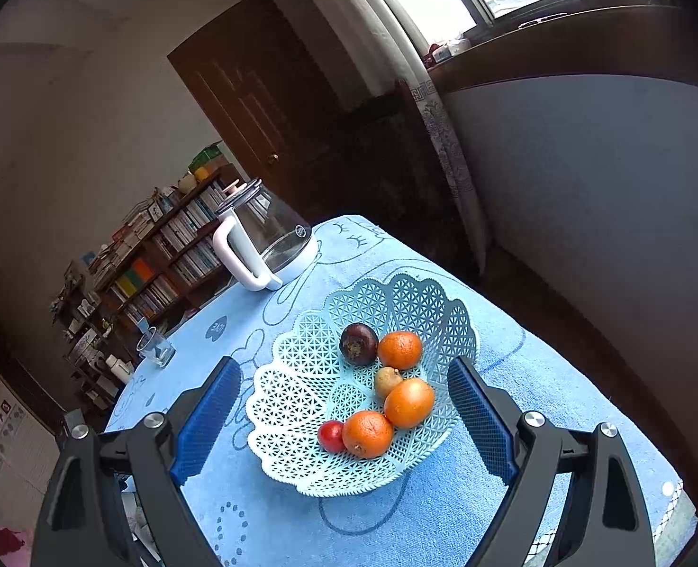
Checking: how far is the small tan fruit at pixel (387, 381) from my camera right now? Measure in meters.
Around 0.226 m.
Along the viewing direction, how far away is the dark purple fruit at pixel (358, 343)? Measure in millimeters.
Around 276 mm.
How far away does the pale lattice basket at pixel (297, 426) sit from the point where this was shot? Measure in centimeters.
Around 24.8 cm.
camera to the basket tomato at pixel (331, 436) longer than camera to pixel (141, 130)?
No.
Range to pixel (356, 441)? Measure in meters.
Around 0.190 m.
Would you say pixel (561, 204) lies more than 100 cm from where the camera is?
No.
